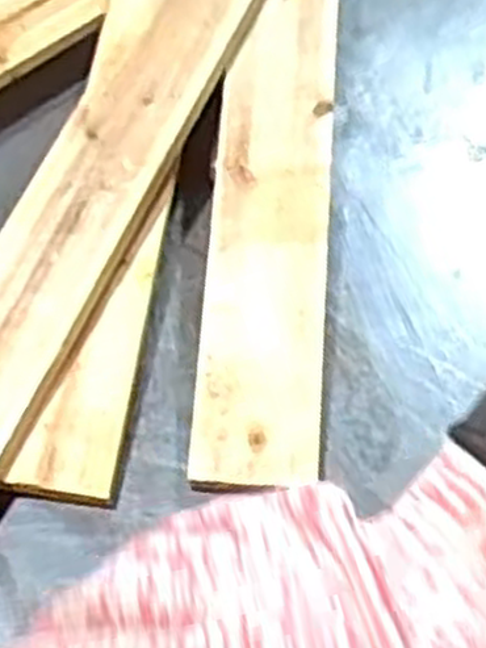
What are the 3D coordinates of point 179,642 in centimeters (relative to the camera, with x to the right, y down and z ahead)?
(-1.9, 9.3, 30.3)

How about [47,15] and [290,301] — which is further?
[47,15]

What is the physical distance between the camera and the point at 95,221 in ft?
1.70

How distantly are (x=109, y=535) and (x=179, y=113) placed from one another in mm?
223

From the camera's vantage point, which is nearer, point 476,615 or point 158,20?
point 476,615

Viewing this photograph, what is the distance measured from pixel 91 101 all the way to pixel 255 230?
11.5 cm

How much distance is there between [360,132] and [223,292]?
16.7 cm

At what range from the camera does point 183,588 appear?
1.036 ft

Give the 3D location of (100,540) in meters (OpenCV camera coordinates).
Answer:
(-0.066, 0.100, 0.477)

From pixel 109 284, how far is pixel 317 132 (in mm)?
143

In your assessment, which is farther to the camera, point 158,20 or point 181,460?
point 158,20

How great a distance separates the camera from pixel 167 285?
1.823 feet

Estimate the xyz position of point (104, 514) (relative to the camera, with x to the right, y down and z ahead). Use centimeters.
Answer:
(-6.5, 8.9, 48.3)

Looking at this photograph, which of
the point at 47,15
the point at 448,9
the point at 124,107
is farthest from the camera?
the point at 448,9

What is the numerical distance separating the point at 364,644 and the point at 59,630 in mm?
91

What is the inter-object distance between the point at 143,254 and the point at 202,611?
252 millimetres

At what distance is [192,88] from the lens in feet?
1.80

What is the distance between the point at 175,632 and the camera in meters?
0.30

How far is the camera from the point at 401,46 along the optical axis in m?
0.67

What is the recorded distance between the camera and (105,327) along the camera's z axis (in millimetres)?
515

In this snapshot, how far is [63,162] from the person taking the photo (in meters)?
0.54

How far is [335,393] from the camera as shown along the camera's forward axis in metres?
0.52

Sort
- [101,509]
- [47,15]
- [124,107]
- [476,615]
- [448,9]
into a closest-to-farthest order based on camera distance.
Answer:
[476,615] → [101,509] → [124,107] → [47,15] → [448,9]
